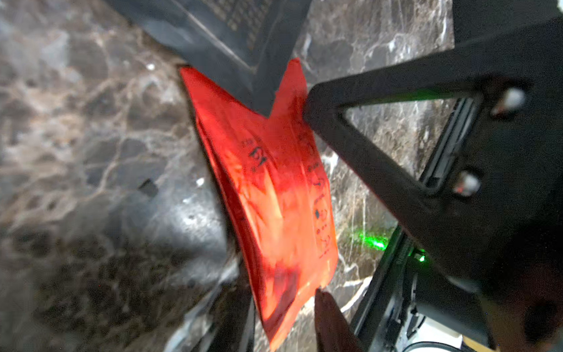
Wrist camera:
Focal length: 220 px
Where along the depth axis is the spot at pixel (315, 224), counting from the camera? Don't use digits.
Eleven centimetres.
Give me the range from the camera to the spot at pixel (229, 286). Don't use digits.
Nine centimetres.
Estimate depth: the spot at pixel (391, 234). Don't use digits.
Twenty centimetres.
What's the extra depth of the spot at pixel (405, 122) beyond the spot at pixel (353, 262)? Don't use digits.
Three centimetres.
Find out if the spot at pixel (151, 42) is farther than 3 centimetres from the camera
Yep.
Tell me the distance from the viewpoint to the spot at pixel (104, 344). Don't use digits.
Seven centimetres.
What distance separates the spot at pixel (315, 224) from the spot at pixel (229, 286)? Don't use digits.
Four centimetres.
